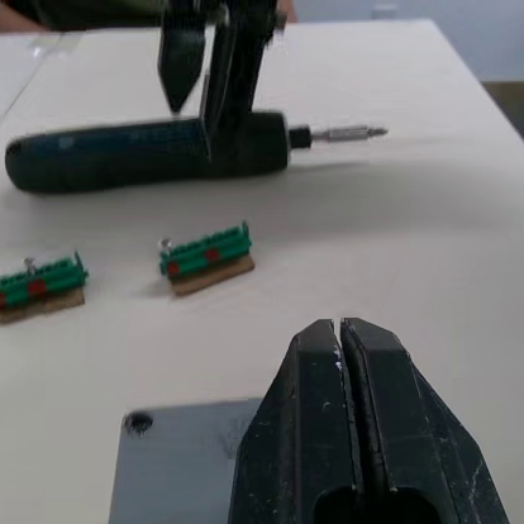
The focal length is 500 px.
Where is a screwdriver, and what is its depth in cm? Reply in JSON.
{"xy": [152, 152], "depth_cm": 30.3}
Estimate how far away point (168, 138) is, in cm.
30.2
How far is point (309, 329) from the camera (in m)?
0.09
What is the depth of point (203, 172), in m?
0.32
